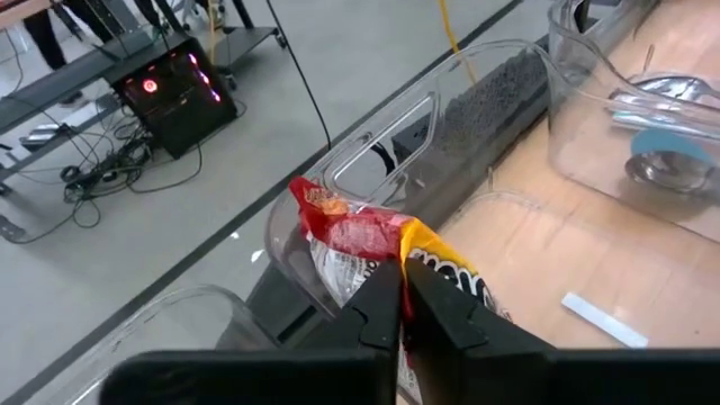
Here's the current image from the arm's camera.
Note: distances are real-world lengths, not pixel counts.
- distance from the spot at pixel (644,84) to the spot at pixel (205,248): 1538mm
- distance from the spot at pixel (650,254) to the spot at pixel (542,164): 90mm
- distance from the spot at pixel (370,233) to the spot at pixel (468,86): 131mm
- the spot at pixel (650,254) compared to the spot at pixel (660,19), nearer: The spot at pixel (650,254)
